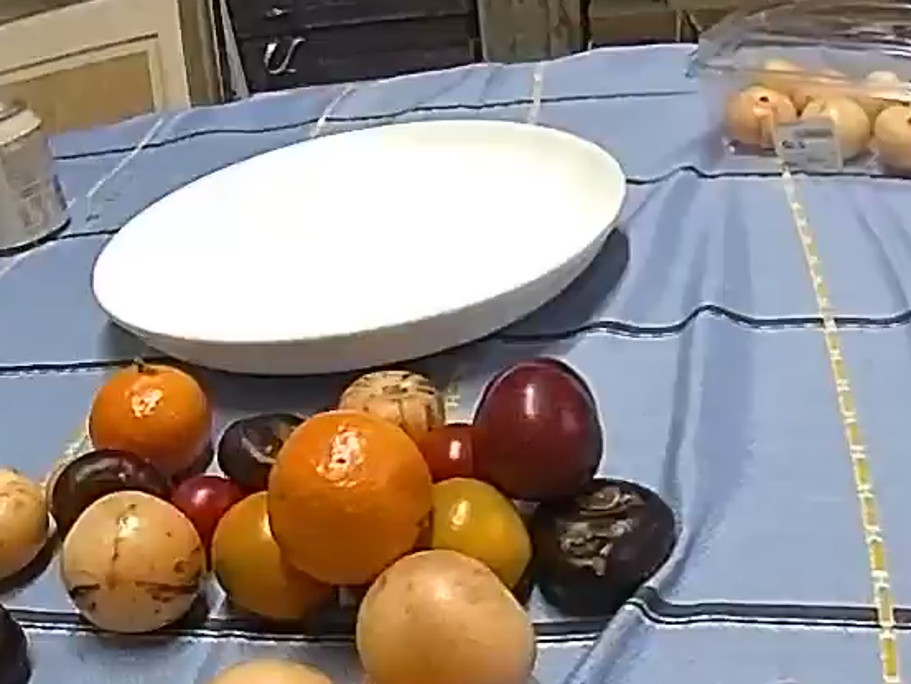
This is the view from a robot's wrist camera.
If objects were handed over in order from the top of the image to the bottom, which of the can near (4, 160) or the red fruit near (536, 421) would be handed over last?
the red fruit

Someone behind the camera is looking at the orange speckled fruit near (351, 480). Which way should they turn their head to see the can near (4, 160), right or left?
left

When swapping the red fruit near (536, 421) and the can near (4, 160), which object travels toward the left of the frame: the red fruit near (536, 421) or the can near (4, 160)?
the red fruit

If this image were shown on a transparent display and viewed from its back, is the red fruit near (536, 421) to the right or left of the orange speckled fruit near (351, 480)?
left

